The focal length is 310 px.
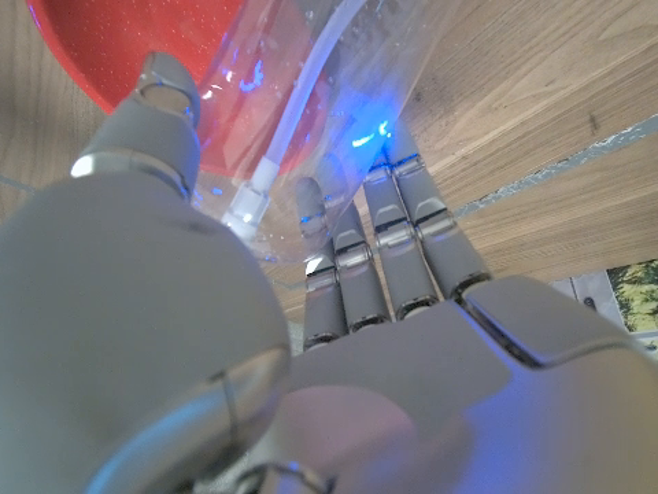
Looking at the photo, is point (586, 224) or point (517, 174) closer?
point (517, 174)

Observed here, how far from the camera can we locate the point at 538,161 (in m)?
0.27

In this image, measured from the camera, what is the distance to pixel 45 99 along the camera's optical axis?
30.7 centimetres

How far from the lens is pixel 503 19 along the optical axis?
0.19 metres

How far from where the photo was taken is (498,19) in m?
0.19

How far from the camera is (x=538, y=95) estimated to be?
22.2 cm

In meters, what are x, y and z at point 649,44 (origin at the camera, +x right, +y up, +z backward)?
(0.207, 0.120, -0.182)

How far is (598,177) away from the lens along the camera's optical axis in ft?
0.91

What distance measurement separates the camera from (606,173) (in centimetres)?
27.2

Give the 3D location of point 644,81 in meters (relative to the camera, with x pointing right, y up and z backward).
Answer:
(0.225, 0.108, -0.200)

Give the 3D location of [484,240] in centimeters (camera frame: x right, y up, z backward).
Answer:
(21.2, 0.8, -39.8)

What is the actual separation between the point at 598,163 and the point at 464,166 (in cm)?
12.0

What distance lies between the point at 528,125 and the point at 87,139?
426mm

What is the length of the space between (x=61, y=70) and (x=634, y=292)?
67.6 cm

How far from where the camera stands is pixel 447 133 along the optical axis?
26.4 centimetres

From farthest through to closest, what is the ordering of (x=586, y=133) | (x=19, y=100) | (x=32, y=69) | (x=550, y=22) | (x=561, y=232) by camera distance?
(x=561, y=232)
(x=19, y=100)
(x=32, y=69)
(x=586, y=133)
(x=550, y=22)

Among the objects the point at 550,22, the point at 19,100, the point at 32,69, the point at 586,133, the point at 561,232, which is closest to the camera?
the point at 550,22

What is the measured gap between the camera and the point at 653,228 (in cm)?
32.5

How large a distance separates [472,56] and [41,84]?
35.6 cm

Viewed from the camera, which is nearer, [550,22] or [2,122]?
[550,22]

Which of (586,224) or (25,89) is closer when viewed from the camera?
(25,89)

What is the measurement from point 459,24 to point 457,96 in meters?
0.05

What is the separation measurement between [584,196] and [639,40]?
0.518 ft
